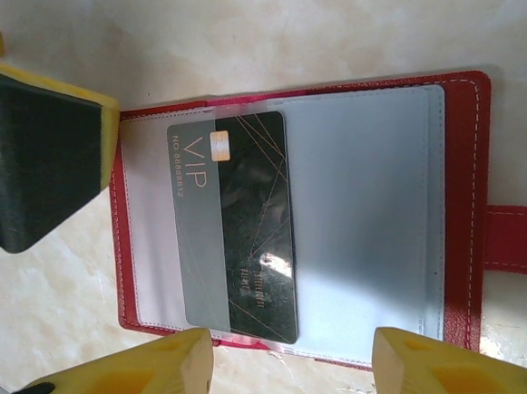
Query: Would the wallet have to move rightward in the picture to reach its centre? Answer in JSON.
Result: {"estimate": "no"}
Query: Tearing strips off a print of this image starting at its bottom, which of the black card near (229, 161) or the wallet is torn away first? Answer in JSON.
Result: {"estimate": "the wallet"}
Query: With y measured upward from the image's bottom edge, is the y of the black card near (229, 161) greater than the y of the wallet? Answer in JSON.
Result: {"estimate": "yes"}
Query: To make the wallet bump the black card near (229, 161) by a sideways shove, should the shove go rightward or leftward, as the camera sees it? Answer in JSON.
Result: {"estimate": "leftward"}
